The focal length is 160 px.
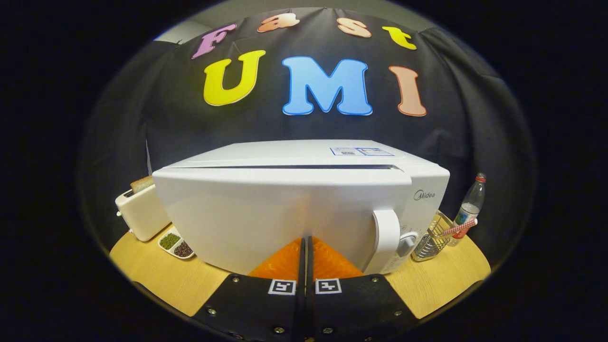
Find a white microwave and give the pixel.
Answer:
(304, 190)

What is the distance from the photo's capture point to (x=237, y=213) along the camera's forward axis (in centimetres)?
13.6

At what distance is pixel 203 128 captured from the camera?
536 millimetres

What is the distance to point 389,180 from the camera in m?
0.113

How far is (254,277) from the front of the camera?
6.8cm

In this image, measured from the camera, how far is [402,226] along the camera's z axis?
0.140 metres

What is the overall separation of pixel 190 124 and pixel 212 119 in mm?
131

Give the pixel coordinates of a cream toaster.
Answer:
(140,213)

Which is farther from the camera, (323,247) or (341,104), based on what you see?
(341,104)

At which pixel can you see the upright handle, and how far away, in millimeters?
(387,235), 105 millimeters

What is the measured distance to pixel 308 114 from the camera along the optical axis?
1.768 feet

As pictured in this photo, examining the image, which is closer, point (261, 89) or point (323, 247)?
point (323, 247)

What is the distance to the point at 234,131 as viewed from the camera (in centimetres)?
55.5

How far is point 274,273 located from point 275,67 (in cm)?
71.2

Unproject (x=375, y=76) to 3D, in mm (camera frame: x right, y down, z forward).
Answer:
(278, -475, 464)

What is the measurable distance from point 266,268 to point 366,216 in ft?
0.309

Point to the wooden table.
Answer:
(161, 275)

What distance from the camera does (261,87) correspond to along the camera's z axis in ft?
1.641

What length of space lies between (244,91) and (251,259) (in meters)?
0.646

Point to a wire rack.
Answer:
[430, 239]

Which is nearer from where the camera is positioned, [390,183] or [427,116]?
[390,183]

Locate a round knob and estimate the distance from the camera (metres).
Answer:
(406,244), 0.142 metres

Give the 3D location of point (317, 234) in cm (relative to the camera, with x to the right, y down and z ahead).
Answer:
(0.9, 6.2, 13.8)
